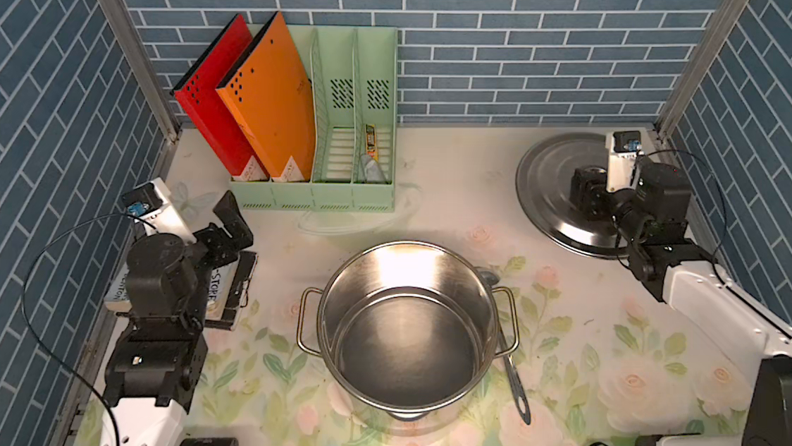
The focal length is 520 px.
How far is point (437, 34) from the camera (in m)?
1.07
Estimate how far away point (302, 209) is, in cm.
106.3
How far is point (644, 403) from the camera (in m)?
0.84
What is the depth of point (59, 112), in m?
0.86
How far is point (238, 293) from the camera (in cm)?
93.4
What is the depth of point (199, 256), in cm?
62.9
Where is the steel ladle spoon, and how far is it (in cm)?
(520, 397), 84.0 cm
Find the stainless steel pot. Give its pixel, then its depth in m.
(407, 330), 0.926 m
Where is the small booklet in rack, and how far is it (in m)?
(373, 172), 1.119 m
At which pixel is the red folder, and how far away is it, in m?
(198, 94), 0.887 m
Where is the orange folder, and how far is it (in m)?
(265, 95), 0.917 m
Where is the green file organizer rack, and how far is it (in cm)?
(344, 68), 106.6 cm
